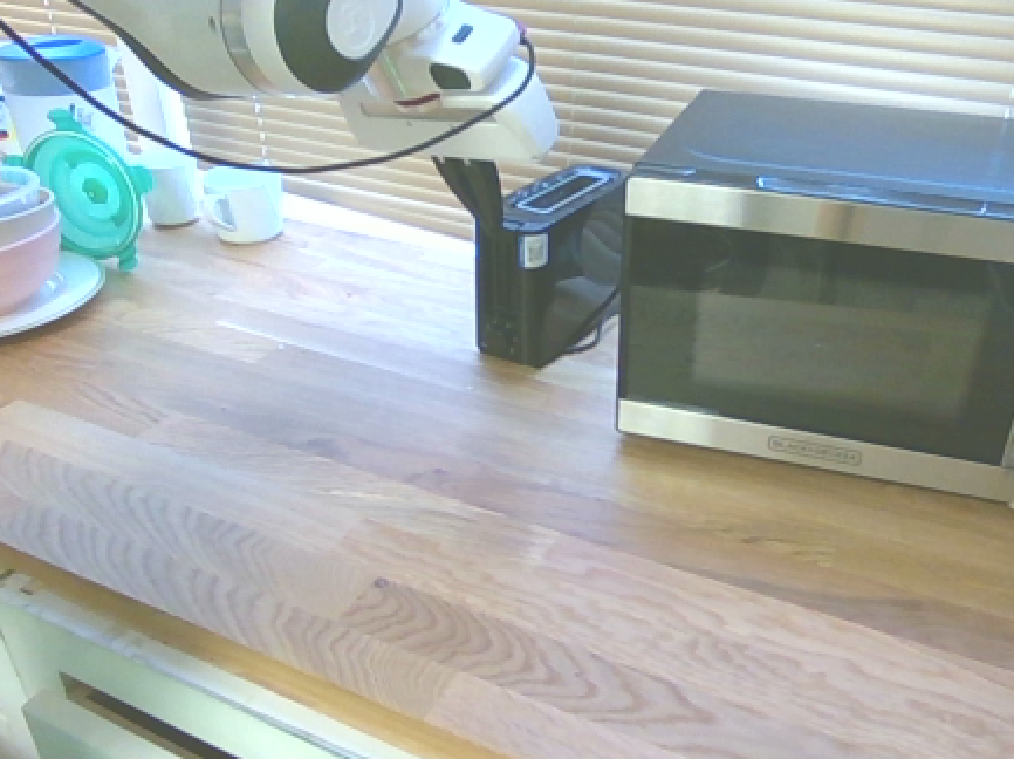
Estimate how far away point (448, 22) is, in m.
0.680
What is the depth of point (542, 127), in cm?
71.1
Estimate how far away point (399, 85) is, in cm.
69.3
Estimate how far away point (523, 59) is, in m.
0.697
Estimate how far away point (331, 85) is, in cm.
59.7
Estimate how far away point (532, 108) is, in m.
0.699
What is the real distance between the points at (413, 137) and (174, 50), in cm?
20.8
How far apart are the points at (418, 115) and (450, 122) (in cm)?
3.2
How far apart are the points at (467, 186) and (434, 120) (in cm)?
7.8
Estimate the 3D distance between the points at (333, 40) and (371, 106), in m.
0.196
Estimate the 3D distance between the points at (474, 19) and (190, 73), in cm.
20.3
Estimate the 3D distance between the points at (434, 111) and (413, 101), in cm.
2.6
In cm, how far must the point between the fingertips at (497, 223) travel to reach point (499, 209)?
2.4
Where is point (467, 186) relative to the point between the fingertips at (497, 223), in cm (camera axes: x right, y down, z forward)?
-2.3, -2.5, -4.5
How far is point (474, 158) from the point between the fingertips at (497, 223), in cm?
9.3
